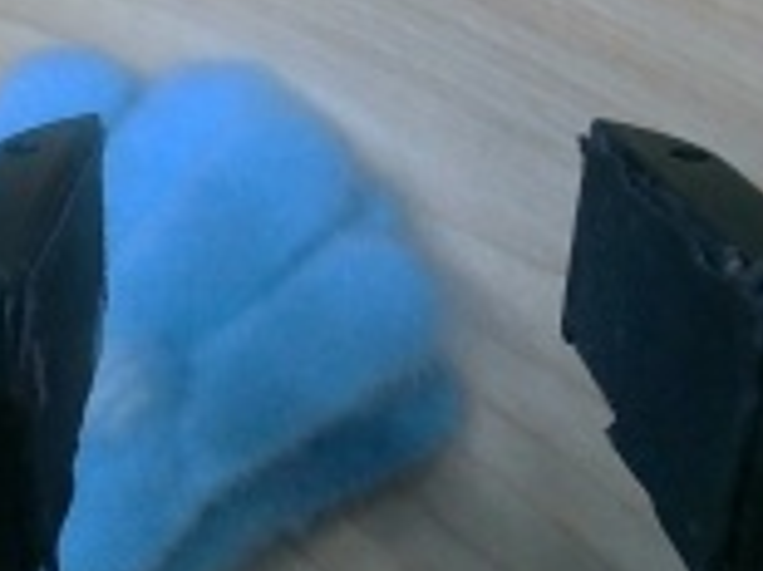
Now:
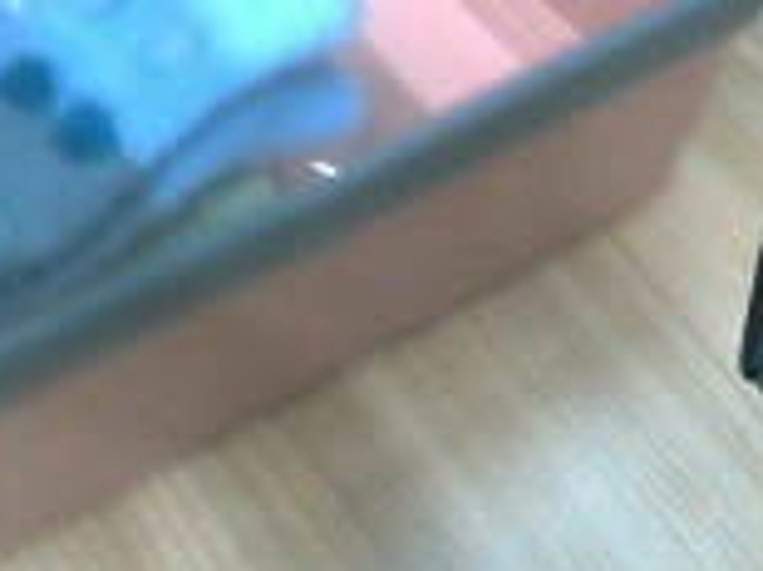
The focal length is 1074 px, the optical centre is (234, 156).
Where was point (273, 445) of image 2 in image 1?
out of view
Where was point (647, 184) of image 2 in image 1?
out of view
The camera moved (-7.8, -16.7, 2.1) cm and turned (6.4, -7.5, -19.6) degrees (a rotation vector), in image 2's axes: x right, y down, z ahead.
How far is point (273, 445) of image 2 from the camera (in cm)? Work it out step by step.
Match in image 1: out of view, so can't triangulate
Depth ~ 24.5 cm
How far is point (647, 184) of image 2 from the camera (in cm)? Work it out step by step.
Match in image 1: out of view, so can't triangulate
Depth ~ 26.7 cm
